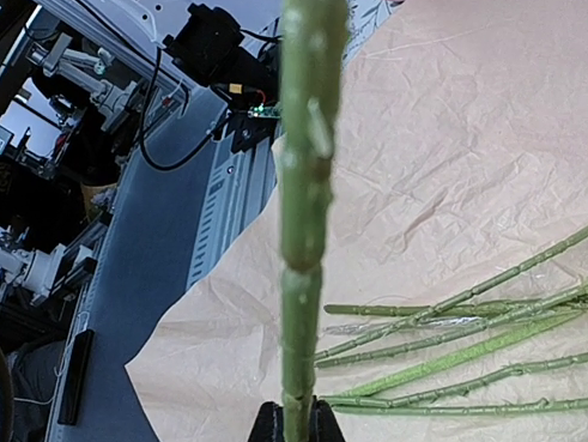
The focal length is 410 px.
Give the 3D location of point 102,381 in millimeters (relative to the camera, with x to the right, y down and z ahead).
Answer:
(-263, 222, 491)

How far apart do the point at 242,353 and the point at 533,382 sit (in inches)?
8.39

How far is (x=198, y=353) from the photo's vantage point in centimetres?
32.2

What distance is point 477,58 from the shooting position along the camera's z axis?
25.1 centimetres

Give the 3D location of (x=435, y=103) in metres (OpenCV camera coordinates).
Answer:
(0.096, -0.079, 0.259)

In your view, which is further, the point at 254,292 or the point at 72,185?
the point at 72,185

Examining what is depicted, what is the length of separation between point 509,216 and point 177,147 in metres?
0.579

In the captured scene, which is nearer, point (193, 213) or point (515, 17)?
point (515, 17)

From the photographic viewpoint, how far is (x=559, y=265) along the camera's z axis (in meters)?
0.175

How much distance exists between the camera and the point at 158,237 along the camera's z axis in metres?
0.556

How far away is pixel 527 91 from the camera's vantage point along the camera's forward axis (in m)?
0.222

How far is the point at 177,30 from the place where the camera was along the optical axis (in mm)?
414

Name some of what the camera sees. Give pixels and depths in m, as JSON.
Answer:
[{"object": "grey floor", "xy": [134, 284], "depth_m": 0.548}]

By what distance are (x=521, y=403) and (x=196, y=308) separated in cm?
25.5

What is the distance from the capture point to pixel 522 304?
0.565 ft

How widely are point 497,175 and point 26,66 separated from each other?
3.324 ft

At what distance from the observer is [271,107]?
0.470m

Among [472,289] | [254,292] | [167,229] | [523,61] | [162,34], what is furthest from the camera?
[167,229]
